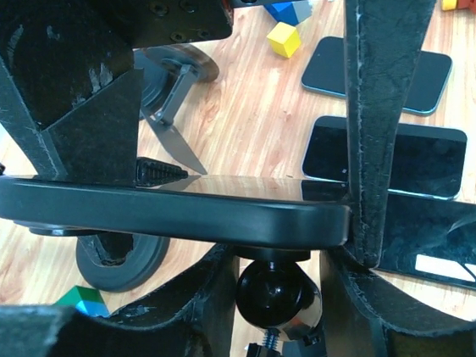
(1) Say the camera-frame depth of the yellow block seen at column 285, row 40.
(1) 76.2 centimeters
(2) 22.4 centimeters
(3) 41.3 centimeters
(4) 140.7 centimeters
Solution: 3
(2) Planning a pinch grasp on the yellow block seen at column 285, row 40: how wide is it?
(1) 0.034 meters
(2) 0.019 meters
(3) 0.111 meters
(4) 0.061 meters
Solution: 1
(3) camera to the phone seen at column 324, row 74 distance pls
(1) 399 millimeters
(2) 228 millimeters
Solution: 1
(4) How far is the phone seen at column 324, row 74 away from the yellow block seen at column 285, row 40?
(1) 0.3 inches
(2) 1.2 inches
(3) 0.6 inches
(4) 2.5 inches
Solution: 4
